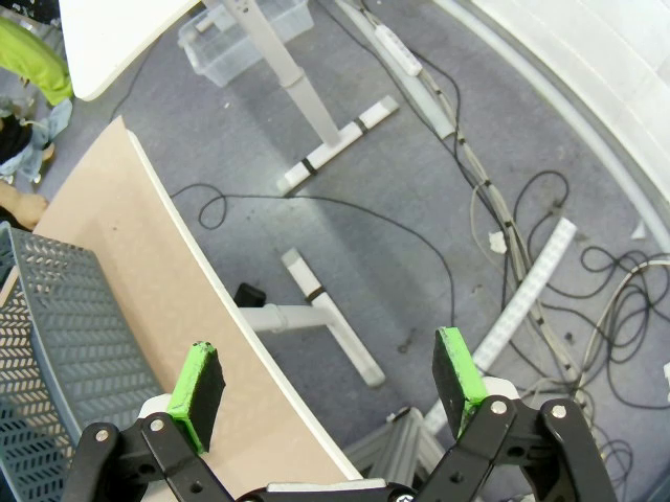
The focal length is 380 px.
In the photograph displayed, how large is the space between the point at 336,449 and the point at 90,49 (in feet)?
2.211

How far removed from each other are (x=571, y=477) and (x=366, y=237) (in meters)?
1.153

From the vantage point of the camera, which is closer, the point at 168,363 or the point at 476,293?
the point at 168,363

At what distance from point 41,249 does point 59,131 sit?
7.026 feet

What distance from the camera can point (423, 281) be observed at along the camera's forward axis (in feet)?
3.755

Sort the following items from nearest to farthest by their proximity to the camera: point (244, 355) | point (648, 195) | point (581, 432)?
point (581, 432), point (244, 355), point (648, 195)

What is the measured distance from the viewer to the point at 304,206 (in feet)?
4.197

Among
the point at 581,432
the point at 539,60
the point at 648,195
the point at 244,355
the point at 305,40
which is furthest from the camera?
the point at 305,40

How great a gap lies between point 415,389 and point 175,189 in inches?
46.21

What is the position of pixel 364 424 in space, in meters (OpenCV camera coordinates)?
(0.094, 0.522, 1.133)

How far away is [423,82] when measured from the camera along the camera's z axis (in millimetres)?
1219

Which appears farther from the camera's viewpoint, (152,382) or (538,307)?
(538,307)

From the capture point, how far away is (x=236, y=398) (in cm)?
32.0

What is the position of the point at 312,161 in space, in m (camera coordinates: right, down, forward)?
(-0.077, -0.334, 1.264)

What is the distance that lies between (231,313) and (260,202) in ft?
3.415

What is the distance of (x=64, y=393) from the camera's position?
0.740 ft

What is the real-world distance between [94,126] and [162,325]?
189.6cm

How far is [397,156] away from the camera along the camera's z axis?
1.214 meters

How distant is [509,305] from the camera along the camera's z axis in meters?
1.038

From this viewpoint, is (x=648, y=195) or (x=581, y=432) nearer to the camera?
(x=581, y=432)

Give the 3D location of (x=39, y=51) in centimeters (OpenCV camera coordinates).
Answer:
(-164.2, -115.6, 139.9)

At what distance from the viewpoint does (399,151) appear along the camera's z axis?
3.980 feet

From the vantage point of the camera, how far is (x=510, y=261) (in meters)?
1.080
